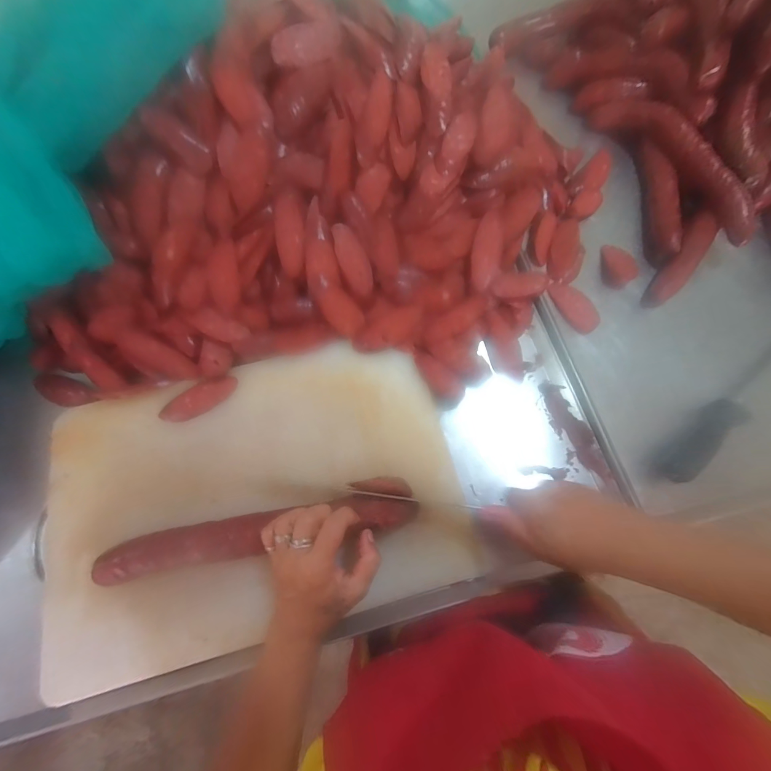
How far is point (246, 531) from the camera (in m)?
0.345
